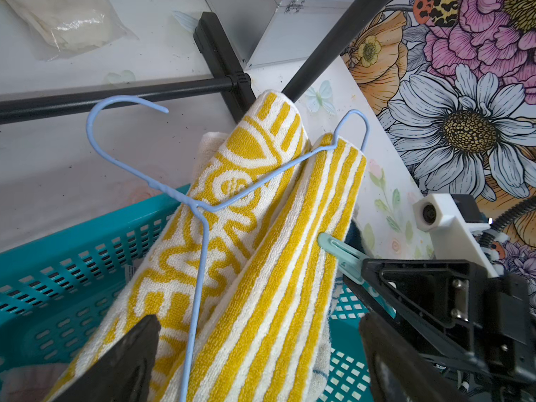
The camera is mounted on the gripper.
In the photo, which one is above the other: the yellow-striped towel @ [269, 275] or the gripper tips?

The yellow-striped towel @ [269, 275].

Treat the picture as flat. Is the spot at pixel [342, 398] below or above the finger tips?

Below.

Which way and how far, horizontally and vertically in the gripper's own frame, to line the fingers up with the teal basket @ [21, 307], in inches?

Left: 7.2 inches, down: 2.5 inches.

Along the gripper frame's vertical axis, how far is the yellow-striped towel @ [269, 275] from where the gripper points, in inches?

Down: 1.3 inches.

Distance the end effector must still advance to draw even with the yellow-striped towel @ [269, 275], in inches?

2.4 inches.

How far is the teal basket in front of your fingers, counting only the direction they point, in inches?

2.4 inches.

